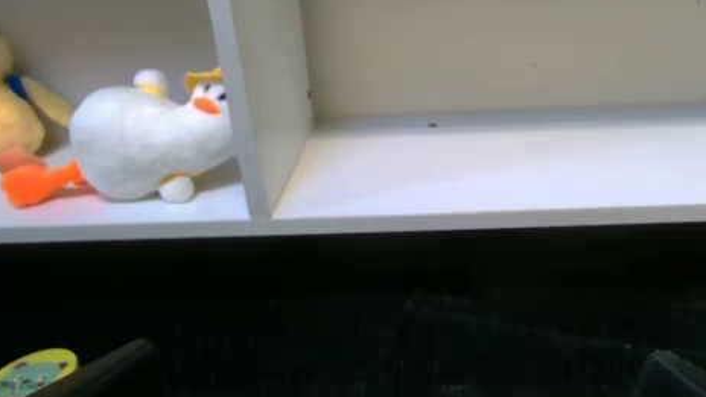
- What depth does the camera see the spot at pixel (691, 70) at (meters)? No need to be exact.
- 0.43 m
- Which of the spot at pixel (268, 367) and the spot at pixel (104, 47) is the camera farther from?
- The spot at pixel (104, 47)
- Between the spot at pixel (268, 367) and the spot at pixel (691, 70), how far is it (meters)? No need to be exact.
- 0.44 m
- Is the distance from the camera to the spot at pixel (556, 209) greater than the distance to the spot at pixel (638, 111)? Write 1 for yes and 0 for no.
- 0
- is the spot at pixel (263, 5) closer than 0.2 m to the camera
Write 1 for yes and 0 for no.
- 0
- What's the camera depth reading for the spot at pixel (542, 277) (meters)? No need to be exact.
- 0.37 m
